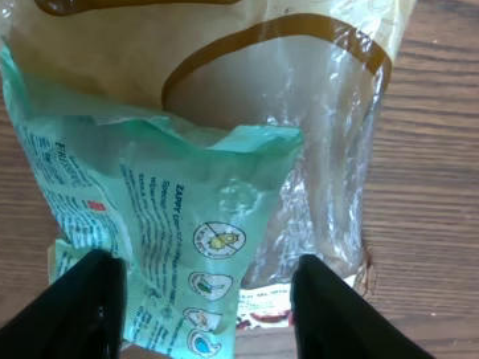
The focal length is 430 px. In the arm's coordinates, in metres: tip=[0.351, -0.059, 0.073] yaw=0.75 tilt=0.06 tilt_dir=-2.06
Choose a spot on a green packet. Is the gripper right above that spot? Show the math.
Green packet: at (160, 186)
Going straight down, the gripper lands at: (203, 244)
Offset right in the image ≈ -0.010 m
Offset up in the image ≈ 0.016 m
Image right, in the arm's axes = (cos(yaw), sin(yaw)) = (cos(0.75), sin(0.75)) = (0.732, 0.682)
Image up, in the arm's axes = (-sin(yaw), cos(yaw)) = (-0.682, 0.732)
Move = offset right * image right + offset up * image up = -0.010 * (0.732, 0.682) + 0.016 * (-0.682, 0.732) = (-0.018, 0.005) m
Goal = tip + move = (0.351, -0.059) + (-0.018, 0.005) = (0.333, -0.054) m
Length of the move = sqrt((-0.018)^2 + 0.005^2) = 0.019 m
Lined up (within 0.02 m)? 0.019 < 0.02, so yes
